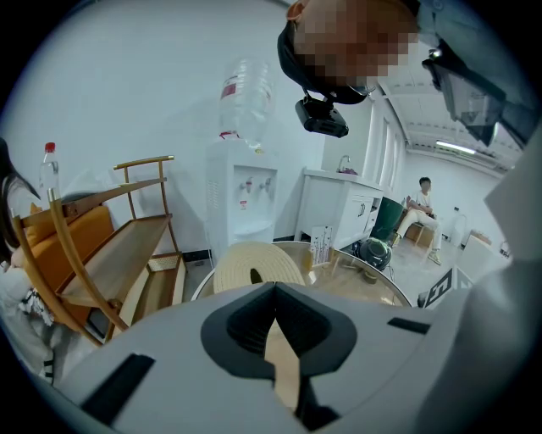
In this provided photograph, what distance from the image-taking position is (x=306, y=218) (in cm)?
124.8

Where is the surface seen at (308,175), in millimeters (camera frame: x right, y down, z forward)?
(331, -409, 1124)

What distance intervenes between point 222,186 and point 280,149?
705mm

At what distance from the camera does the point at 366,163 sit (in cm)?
195.0

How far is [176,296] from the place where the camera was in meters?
0.544

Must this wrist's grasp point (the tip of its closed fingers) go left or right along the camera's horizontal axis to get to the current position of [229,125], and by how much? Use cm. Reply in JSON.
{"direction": "left", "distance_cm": 20.4}

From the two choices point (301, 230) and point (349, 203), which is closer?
point (349, 203)

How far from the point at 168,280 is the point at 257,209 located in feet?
2.573

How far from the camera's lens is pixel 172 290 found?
51.3 cm

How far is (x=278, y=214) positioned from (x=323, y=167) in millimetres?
809

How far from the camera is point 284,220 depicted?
4.200 feet

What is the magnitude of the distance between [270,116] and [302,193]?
0.782 m

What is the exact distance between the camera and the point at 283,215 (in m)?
1.245

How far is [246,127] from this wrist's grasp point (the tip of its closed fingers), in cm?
63.1

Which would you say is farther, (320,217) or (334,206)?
(320,217)

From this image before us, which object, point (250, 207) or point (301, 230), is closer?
point (250, 207)

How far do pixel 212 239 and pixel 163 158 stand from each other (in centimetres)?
57.0

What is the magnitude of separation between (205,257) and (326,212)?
3.619ft

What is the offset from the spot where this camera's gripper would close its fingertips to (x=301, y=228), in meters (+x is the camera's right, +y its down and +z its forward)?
(0.296, 0.044, 1.207)

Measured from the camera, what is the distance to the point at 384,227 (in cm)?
165.7

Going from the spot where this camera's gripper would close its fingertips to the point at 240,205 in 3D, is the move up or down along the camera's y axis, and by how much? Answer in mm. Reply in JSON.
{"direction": "up", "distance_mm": 117}

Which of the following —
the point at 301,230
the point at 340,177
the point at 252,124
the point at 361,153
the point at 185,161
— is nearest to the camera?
the point at 252,124

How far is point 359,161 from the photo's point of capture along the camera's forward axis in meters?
1.796

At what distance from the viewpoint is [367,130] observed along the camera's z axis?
66.21 inches

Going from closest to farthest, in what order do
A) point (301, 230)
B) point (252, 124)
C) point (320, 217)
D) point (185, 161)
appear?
point (252, 124), point (185, 161), point (320, 217), point (301, 230)

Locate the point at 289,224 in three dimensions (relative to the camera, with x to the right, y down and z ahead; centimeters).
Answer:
(17.1, 5.3, 132.4)

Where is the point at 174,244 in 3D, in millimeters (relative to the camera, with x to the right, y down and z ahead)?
(-680, 175, 744)
